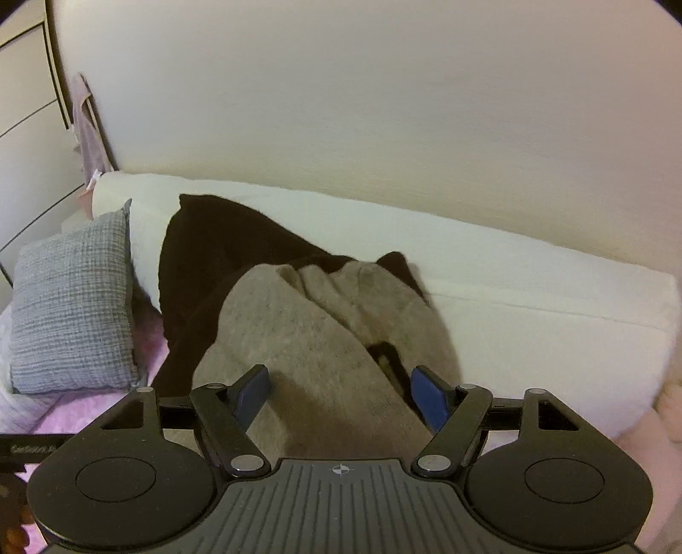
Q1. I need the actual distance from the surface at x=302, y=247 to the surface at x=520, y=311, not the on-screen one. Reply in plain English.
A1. ~20.6cm

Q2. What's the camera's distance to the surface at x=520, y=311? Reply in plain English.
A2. Its depth is about 20.5cm.

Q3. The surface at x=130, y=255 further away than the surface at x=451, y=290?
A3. Yes

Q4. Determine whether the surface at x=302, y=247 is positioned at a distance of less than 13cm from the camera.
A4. No

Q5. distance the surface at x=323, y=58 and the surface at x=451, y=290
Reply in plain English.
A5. About 28.9cm, straight-line.

